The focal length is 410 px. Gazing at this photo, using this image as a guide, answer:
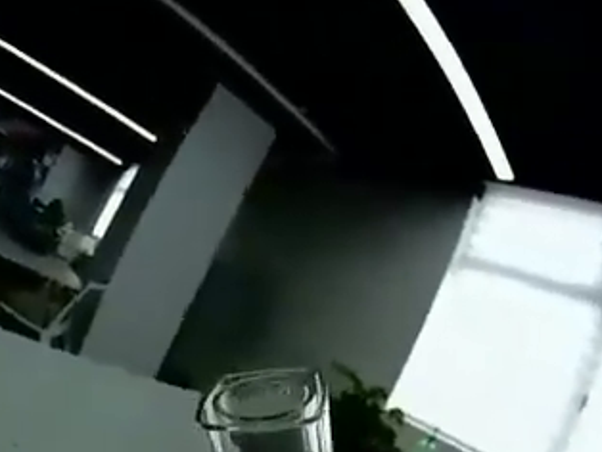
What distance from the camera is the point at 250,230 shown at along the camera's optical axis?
4.133 meters

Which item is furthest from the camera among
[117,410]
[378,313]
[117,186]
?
[117,186]

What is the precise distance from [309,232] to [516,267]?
6.021 feet

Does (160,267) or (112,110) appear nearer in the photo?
(160,267)

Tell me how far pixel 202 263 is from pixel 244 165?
2.893 feet

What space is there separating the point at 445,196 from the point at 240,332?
2111 millimetres

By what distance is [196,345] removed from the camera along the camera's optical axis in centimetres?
376.9

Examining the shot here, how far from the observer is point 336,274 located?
3.244 m

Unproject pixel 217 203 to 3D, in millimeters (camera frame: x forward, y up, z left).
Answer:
(3247, 187, 671)

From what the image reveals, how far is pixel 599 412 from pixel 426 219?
1.877 metres

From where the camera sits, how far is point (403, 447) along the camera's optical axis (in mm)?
2257

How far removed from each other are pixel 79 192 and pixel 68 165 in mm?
395

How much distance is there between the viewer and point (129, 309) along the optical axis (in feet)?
9.269

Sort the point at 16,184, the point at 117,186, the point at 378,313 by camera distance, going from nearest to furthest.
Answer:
the point at 378,313 < the point at 16,184 < the point at 117,186

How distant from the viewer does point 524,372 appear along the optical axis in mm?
2090

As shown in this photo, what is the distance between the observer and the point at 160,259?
2.959 metres

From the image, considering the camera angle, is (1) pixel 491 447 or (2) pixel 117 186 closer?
(1) pixel 491 447

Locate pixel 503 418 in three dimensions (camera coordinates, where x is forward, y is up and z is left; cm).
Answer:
(203.0, -111.3, -124.5)

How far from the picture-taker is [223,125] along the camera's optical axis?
3.173 m

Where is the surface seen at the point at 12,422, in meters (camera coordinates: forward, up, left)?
(0.539, -0.339, 0.532)

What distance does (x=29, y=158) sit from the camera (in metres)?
4.212

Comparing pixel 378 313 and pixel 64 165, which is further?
pixel 64 165

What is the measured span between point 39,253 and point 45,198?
2330 mm
